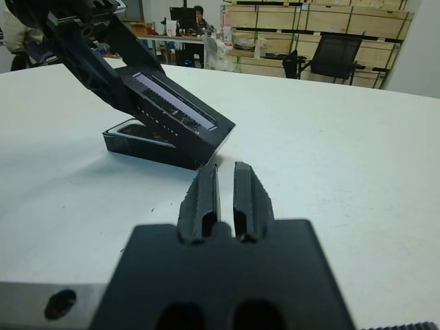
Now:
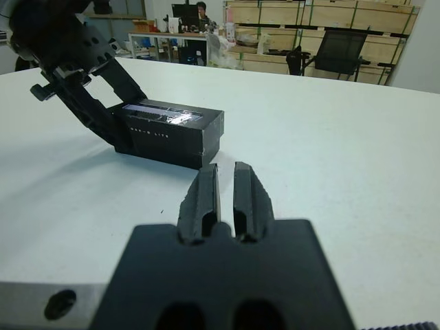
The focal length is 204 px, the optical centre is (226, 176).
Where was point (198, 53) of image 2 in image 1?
[195, 56]
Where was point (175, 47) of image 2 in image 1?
[173, 50]
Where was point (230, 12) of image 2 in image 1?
[227, 16]
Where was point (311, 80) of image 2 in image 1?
[308, 84]
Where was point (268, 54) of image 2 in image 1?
[265, 58]
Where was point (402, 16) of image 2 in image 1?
[396, 21]
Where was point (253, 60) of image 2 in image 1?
[250, 63]
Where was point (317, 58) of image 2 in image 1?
[313, 62]
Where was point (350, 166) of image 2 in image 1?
[346, 167]
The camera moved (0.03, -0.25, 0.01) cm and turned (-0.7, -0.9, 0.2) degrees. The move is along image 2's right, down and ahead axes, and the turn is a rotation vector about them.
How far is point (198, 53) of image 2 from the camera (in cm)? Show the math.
Match in image 1: (195, 56)
Lens distortion: small
With the camera's turn undone = (195, 56) rotated by (0.7, 0.9, -0.2) degrees = (198, 53)
Parallax in x = 198 − 198 = 0 px, too small to triangulate
Estimated depth ≈ 302.4 cm
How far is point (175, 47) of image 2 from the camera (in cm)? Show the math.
Match in image 1: (173, 50)
Lens distortion: small
With the camera's turn undone = (173, 50) rotated by (0.7, 0.9, -0.2) degrees = (176, 47)
Parallax in x = 176 − 175 = 1 px, too small to triangulate
Estimated depth ≈ 321.9 cm
